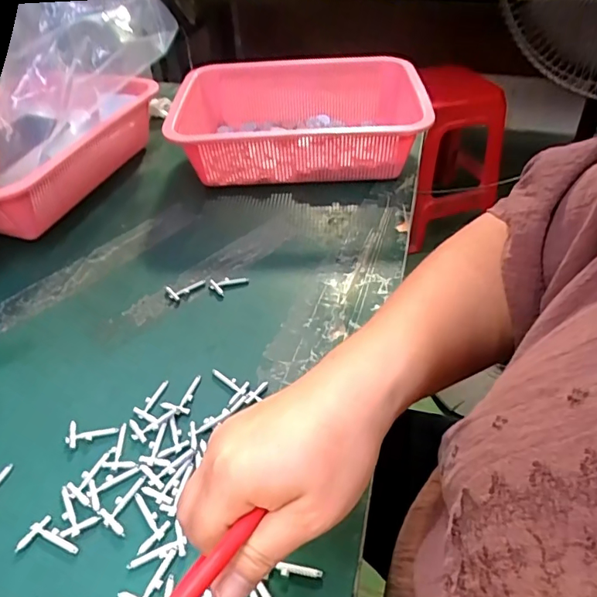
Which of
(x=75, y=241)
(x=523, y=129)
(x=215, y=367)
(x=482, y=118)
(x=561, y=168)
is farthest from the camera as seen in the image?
(x=523, y=129)

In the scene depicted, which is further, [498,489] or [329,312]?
[329,312]

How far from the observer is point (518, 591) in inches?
6.56

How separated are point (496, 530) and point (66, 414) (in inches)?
12.47

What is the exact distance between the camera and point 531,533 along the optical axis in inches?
6.77

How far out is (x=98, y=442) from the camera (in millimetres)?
355

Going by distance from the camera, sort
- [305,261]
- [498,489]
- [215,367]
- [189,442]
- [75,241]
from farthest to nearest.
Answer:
1. [75,241]
2. [305,261]
3. [215,367]
4. [189,442]
5. [498,489]

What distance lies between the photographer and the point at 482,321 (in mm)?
284

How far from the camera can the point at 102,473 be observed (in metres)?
0.337

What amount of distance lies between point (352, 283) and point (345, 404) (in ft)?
0.822

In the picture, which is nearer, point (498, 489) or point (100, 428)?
point (498, 489)

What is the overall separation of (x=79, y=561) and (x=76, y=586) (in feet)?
0.046

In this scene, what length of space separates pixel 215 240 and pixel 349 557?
33.2cm

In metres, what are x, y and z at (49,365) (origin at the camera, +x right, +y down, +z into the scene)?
(-0.209, 0.056, 0.411)

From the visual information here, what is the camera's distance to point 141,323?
0.443 meters

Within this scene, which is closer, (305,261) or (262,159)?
(305,261)

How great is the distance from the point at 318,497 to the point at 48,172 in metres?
0.443

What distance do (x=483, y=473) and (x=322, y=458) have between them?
66 millimetres

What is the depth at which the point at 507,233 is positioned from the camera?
309mm

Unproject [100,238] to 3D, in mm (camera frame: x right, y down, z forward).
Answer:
(-220, -67, 544)

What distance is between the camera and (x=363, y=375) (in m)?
0.236

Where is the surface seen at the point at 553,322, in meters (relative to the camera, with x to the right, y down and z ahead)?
(0.122, 0.012, 0.234)

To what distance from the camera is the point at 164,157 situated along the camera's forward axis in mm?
635
